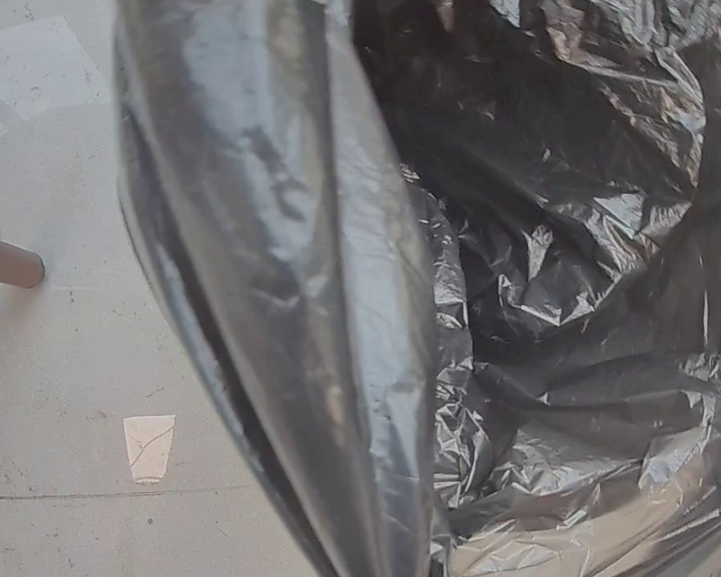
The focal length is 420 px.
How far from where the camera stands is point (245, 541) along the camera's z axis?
310 millimetres

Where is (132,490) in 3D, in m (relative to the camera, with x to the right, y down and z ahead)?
(-0.192, 0.158, 0.296)

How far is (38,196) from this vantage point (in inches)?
11.91

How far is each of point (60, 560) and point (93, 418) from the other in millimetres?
139

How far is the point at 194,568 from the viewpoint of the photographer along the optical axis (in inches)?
11.72

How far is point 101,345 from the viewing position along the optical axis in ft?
0.998

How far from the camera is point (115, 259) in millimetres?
313

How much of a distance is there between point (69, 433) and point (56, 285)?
11.9cm

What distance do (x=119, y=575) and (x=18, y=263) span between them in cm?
26.8

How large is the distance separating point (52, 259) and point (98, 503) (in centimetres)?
20.3

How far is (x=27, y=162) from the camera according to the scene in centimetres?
30.2

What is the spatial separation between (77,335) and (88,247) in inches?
2.76

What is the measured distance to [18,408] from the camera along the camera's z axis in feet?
0.926

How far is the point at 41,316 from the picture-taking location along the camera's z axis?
29.5 centimetres

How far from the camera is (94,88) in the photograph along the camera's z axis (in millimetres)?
321

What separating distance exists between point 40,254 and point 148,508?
226mm

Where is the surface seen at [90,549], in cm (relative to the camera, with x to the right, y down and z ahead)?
(-24.0, 21.1, 28.0)

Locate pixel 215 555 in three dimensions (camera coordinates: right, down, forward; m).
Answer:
(-0.129, 0.223, 0.303)
